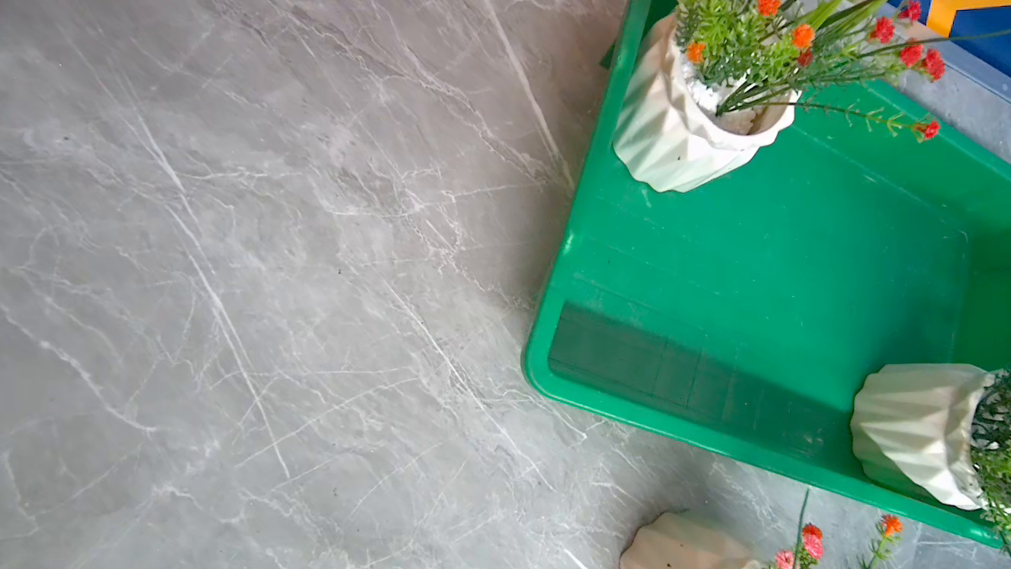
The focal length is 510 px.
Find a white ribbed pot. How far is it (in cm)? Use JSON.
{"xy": [673, 150], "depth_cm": 29.3}
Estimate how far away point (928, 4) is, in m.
0.447
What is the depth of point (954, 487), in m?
0.330
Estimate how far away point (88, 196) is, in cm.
25.3
